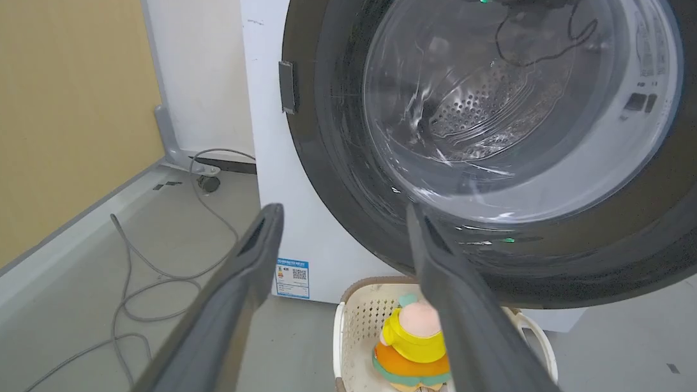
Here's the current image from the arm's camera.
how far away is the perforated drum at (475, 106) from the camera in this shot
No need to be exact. 0.44 m
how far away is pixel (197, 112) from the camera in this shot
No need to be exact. 1.07 m
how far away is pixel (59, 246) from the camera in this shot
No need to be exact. 0.76 m
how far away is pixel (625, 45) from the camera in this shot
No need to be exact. 0.34 m
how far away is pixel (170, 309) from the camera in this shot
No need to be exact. 0.67 m
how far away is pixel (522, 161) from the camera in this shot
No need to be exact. 0.46 m
